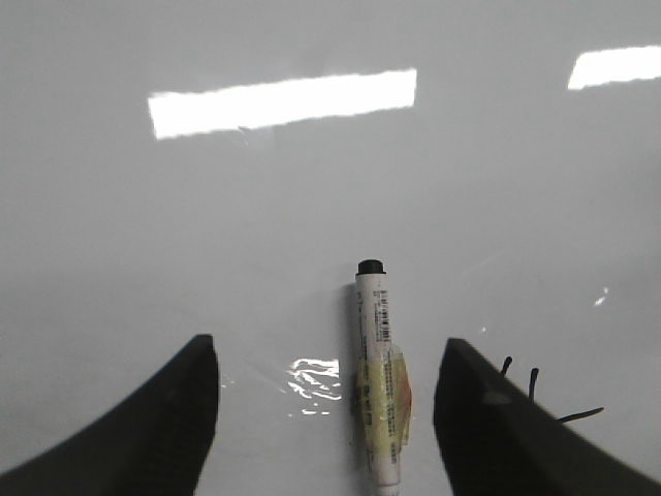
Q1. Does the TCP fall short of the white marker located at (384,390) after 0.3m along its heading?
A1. no

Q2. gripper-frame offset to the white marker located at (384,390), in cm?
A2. 2.8cm to the right; 9.1cm down; 11.0cm forward

